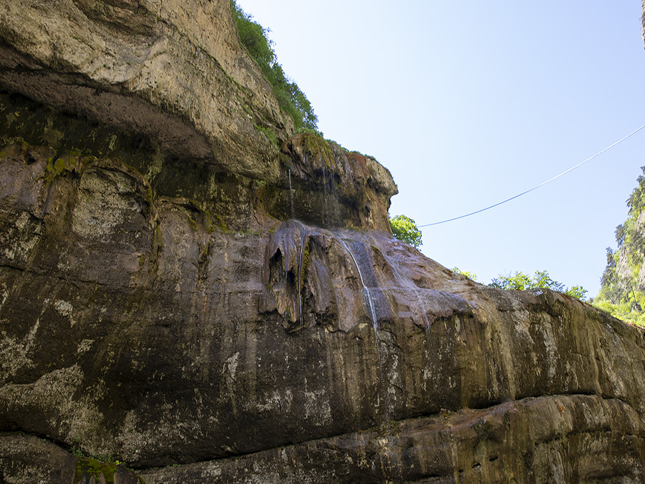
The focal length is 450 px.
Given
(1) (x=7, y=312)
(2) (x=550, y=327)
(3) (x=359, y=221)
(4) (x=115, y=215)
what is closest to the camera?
(1) (x=7, y=312)

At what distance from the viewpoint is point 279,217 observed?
45.5 ft

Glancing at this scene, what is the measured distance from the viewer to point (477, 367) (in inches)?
361

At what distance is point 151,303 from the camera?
27.6 feet

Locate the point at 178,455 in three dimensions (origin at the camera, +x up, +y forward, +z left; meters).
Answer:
(-3.80, 7.92, 2.55)

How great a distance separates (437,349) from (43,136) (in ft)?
30.4

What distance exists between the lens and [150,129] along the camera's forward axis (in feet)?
34.4

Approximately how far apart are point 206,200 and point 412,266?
5819 mm

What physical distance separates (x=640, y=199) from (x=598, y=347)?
179 ft

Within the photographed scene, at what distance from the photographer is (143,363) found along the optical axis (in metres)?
8.14

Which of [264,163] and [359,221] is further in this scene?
[359,221]

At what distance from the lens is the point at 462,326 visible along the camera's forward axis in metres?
9.29

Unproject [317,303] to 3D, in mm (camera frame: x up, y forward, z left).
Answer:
(-1236, 9008, 103)

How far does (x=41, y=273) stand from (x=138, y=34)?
582 cm

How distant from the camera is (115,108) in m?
9.80

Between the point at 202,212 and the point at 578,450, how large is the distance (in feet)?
32.9

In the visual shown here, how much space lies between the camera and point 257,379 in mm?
8329

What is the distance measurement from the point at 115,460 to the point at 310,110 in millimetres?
19700

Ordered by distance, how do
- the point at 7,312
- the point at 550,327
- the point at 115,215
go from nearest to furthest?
the point at 7,312 → the point at 115,215 → the point at 550,327

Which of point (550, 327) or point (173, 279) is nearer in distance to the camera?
point (173, 279)

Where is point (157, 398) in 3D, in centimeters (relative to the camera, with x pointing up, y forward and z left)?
(-283, 812, 298)

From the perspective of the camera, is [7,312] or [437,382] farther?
[437,382]

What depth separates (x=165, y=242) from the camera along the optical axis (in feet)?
30.3
